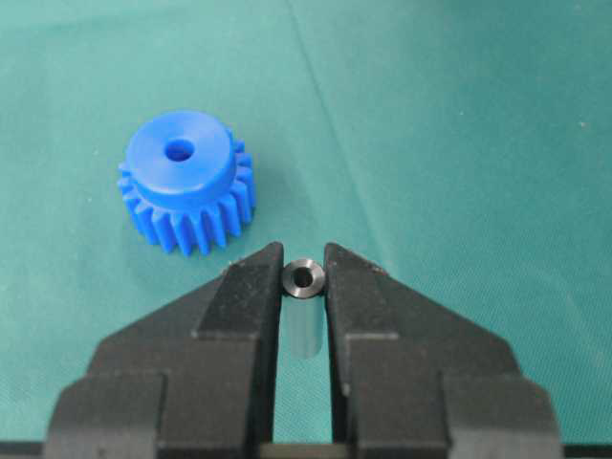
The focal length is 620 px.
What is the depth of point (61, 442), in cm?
7.8
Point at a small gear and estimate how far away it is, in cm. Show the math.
Pixel: (185, 182)
Endpoints: (159, 117), (216, 244)
Size in pixels = √((216 - 159)² + (244 - 117)²) = 139 px
Real size ≈ 6.7 cm
Depth = focal length × real size / size in pixels = 620 × 6.7 / 139 = 29.9 cm
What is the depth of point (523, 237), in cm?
30.9
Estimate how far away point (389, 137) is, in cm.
34.3
